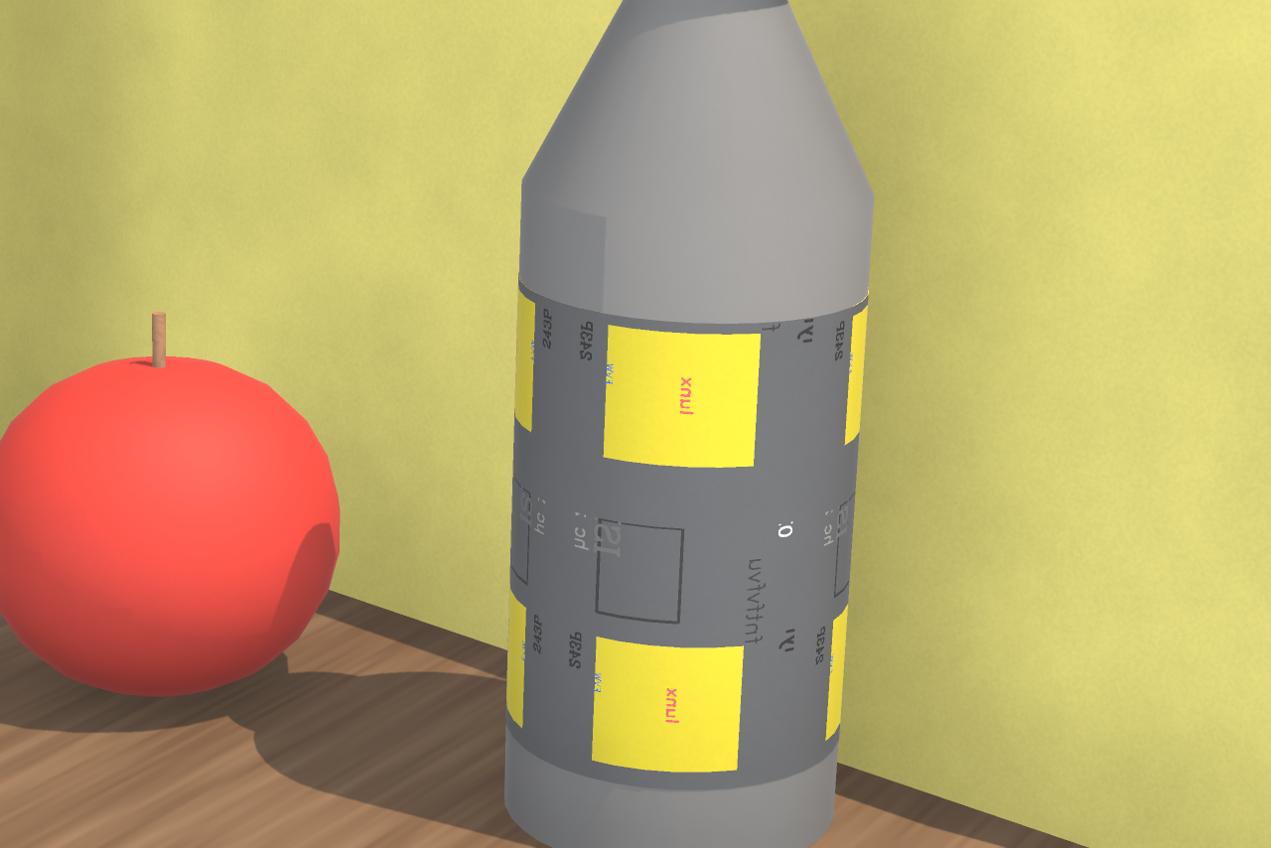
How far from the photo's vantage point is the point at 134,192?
58.7cm

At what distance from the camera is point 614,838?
44.9 centimetres

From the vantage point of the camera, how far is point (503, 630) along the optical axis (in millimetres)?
543

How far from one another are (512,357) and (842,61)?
99mm

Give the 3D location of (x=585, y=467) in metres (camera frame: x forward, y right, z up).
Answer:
(0.434, -0.008, -0.007)

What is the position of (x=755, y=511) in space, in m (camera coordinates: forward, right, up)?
(0.433, 0.019, -0.014)

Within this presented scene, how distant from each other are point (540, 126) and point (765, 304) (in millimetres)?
102

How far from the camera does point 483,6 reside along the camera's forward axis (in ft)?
1.685

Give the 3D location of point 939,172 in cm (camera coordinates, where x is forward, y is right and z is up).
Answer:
(45.7, 5.1, 4.2)

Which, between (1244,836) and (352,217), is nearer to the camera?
(1244,836)

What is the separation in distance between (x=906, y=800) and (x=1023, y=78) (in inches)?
5.11

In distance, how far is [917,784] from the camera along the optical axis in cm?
48.5

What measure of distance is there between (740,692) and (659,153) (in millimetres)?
89

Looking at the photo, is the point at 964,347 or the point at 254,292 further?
the point at 254,292

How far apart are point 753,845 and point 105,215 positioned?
0.229 meters

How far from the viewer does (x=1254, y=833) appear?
0.444m

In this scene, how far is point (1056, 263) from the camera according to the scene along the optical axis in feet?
1.464

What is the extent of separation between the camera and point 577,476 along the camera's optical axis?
436 mm

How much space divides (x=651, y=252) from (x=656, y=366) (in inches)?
0.72

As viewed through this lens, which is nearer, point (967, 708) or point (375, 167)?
point (967, 708)

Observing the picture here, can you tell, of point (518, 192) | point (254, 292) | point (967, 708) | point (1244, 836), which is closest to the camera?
point (1244, 836)

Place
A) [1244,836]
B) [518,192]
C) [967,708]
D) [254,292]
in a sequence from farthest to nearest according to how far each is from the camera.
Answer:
[254,292], [518,192], [967,708], [1244,836]

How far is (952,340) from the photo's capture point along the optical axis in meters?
0.462
